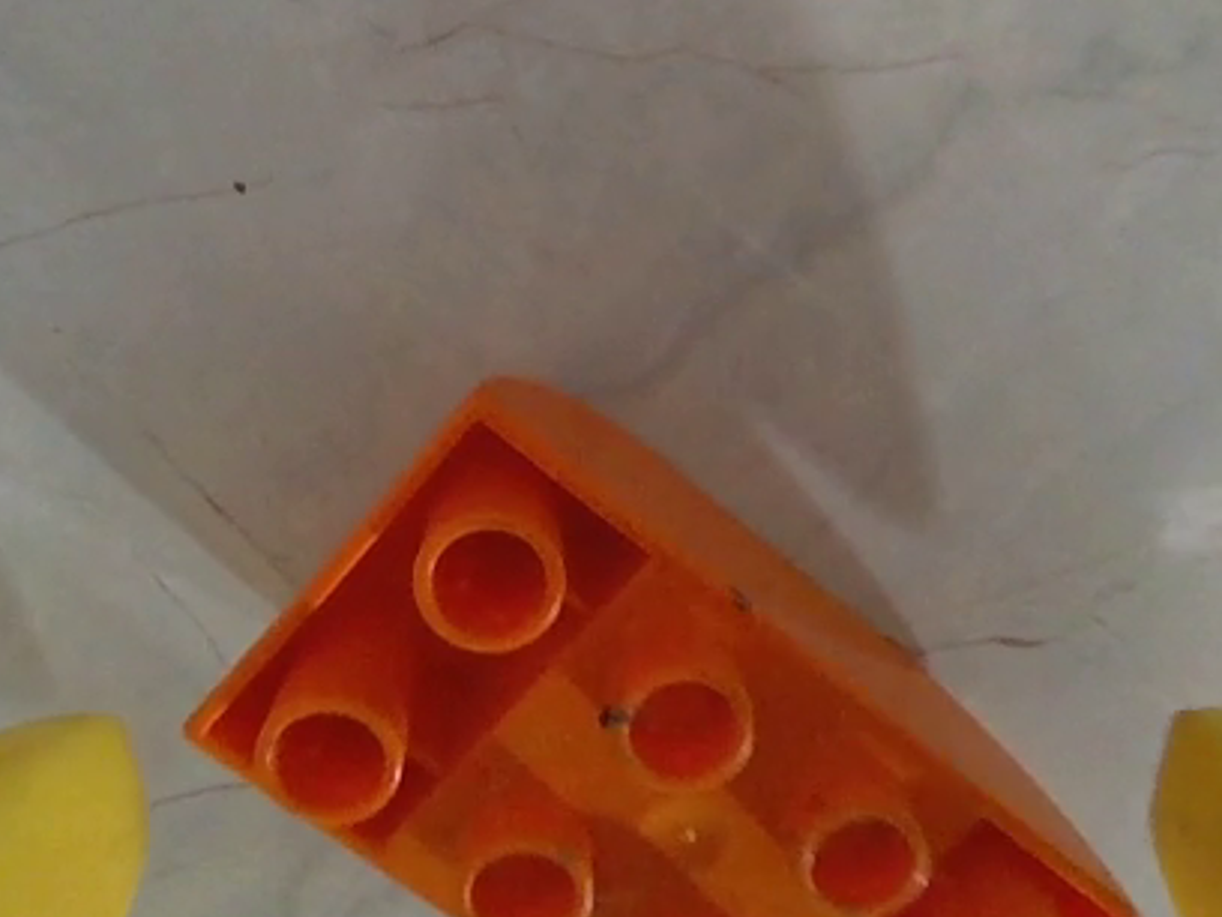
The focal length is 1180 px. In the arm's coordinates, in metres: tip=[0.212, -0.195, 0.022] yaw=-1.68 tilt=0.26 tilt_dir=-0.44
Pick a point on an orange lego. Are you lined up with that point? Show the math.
Orange lego: at (654, 792)
Where the gripper would land: (645, 775)
Offset right in the image ≈ -0.001 m
Offset up in the image ≈ 0.007 m
Image right, in the arm's axes = (cos(yaw), sin(yaw)) = (cos(-1.68), sin(-1.68)) = (-0.109, -0.994)
Image up, in the arm's axes = (-sin(yaw), cos(yaw)) = (0.994, -0.109)
Move = offset right × image right + offset up × image up = -0.001 × (-0.109, -0.994) + 0.007 × (0.994, -0.109) = (0.007, 0.000) m
Goal = tip + move = (0.212, -0.195) + (0.007, 0.000) = (0.219, -0.195) m
Length of the move = √(0.007² + 0.000²) = 0.007 m
Lined up (within 0.02 m)? 0.007 < 0.02, so yes
